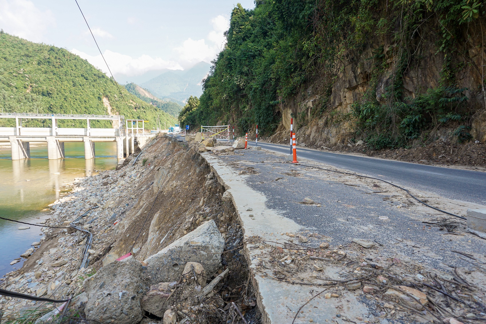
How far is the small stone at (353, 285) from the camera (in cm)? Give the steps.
Edge pixels: (346, 287), (360, 282)
True span ≈ 10.9 cm
Apparent span = √((360 − 346)² + (287 − 282)²) = 15 px
Focal length ≈ 250 px
Depth = focal length × true span ÷ apparent span = 250 × 10.9 ÷ 15 = 181.7 cm
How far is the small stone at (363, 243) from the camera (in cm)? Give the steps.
Edge pixels: (353, 238), (373, 246)
True span ≈ 20.8 cm
Apparent span = √((373 − 353)² + (246 − 238)²) = 22 px
Depth = focal length × true span ÷ apparent span = 250 × 20.8 ÷ 22 = 236.4 cm
